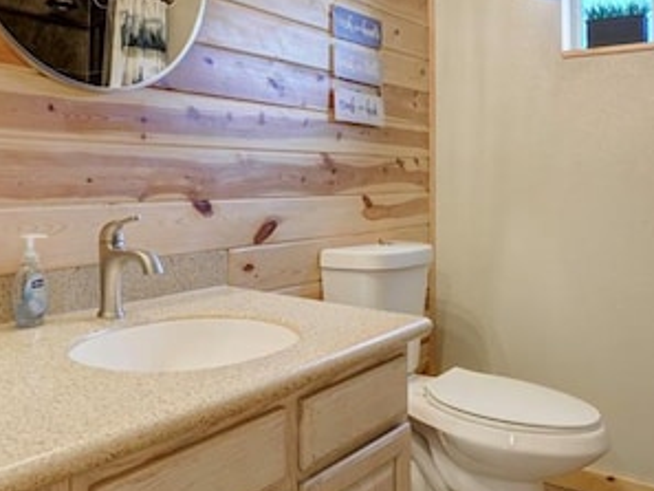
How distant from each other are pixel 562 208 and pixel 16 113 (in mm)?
1874

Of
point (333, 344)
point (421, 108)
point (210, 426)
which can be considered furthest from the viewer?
point (421, 108)

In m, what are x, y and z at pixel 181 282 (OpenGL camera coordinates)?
(-0.36, -0.09, -1.55)

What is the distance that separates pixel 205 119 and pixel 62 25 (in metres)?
0.44

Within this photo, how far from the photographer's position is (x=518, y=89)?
7.94ft

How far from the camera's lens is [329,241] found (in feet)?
6.71

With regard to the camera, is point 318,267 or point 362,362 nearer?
point 362,362

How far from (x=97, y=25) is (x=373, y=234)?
1.23 m

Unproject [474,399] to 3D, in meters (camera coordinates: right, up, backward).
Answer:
(0.40, -0.42, -1.88)

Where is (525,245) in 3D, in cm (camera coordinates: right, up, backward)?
(72, 1, -246)

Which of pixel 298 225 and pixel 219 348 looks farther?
pixel 298 225

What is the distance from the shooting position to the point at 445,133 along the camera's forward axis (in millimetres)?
2589

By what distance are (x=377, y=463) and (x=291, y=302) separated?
389 mm

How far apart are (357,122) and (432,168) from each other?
0.58 meters

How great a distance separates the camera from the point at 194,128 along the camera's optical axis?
1.55 metres

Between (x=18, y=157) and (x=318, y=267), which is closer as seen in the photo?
(x=18, y=157)

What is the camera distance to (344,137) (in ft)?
6.91

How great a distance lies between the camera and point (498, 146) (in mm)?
2480

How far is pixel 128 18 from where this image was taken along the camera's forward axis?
1.36 m

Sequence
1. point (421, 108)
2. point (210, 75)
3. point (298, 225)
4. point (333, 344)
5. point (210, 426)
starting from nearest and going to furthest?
point (210, 426), point (333, 344), point (210, 75), point (298, 225), point (421, 108)

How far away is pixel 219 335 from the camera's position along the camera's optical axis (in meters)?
1.36

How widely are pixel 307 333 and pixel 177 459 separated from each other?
16.9 inches

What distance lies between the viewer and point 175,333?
1327mm
